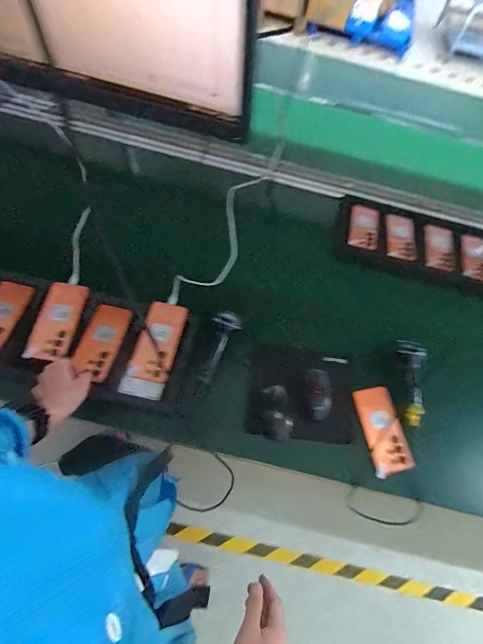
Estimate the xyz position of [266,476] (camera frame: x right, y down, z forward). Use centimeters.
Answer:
(10.0, 56.4, 124.0)

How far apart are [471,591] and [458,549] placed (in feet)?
0.577

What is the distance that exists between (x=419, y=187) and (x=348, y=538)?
1226 mm

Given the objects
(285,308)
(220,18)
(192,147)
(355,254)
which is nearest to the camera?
(220,18)

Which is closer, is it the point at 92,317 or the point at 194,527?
the point at 92,317

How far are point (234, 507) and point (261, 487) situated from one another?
118mm

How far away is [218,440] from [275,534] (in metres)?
0.750

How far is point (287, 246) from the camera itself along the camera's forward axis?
2.576ft

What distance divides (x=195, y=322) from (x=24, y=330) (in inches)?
13.98

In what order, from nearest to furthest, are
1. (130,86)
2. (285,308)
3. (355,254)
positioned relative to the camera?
(130,86), (285,308), (355,254)

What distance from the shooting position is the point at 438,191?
99.8 cm

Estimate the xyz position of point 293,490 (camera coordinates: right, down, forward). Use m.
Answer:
(0.196, 0.610, 1.227)

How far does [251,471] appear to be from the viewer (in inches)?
48.68

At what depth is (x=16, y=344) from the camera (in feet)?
2.395

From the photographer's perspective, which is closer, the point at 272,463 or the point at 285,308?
the point at 272,463

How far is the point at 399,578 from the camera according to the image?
116.7 centimetres

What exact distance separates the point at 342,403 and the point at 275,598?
0.359 meters

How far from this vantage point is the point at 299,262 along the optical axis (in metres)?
0.797

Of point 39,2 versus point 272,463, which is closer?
point 39,2

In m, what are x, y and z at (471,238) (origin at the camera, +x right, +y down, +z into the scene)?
(0.691, -0.251, 0.922)

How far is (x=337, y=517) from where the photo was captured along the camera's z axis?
1189mm

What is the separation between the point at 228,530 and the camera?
3.987 feet

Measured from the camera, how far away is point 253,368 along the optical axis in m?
0.726
